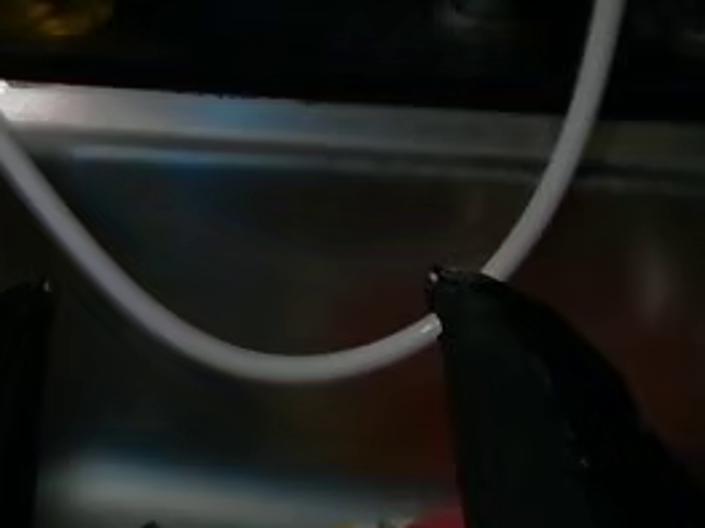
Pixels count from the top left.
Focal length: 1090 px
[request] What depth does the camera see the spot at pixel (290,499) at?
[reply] Around 53 cm.
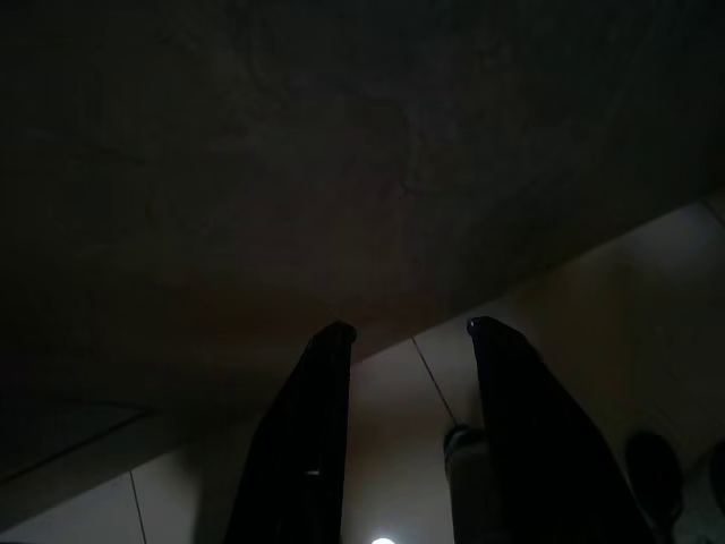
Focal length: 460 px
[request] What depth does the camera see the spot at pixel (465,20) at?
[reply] Around 20 cm.
